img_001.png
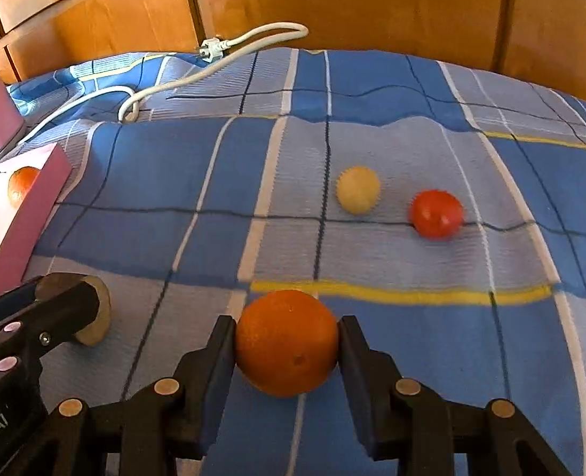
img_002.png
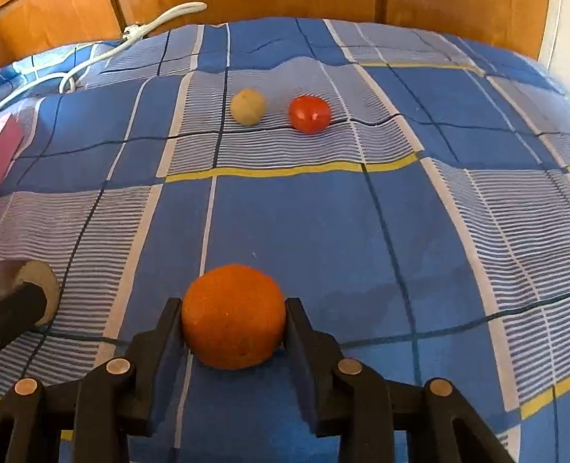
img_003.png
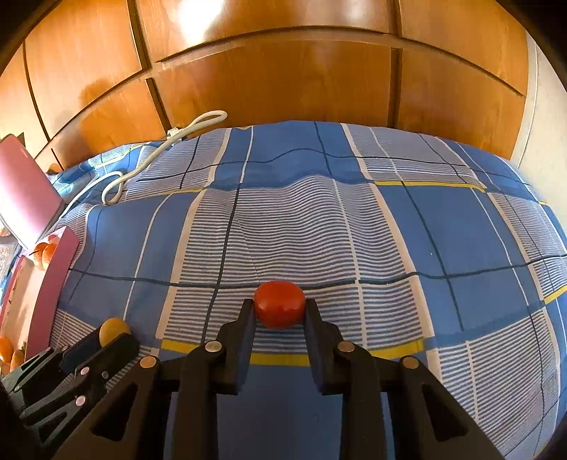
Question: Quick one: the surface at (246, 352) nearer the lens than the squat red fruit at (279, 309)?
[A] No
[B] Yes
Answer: B

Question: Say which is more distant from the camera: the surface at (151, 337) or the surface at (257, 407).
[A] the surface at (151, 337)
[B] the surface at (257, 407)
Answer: A

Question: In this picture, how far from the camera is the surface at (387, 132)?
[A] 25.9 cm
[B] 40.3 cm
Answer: A

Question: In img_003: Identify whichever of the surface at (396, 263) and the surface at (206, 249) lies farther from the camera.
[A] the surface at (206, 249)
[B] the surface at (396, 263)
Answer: A

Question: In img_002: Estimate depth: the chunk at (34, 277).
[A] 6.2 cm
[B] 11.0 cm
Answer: B

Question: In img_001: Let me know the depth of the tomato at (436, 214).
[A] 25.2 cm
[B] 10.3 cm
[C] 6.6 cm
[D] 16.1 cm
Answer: D

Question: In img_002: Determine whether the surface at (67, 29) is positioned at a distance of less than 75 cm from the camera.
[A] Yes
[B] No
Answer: A

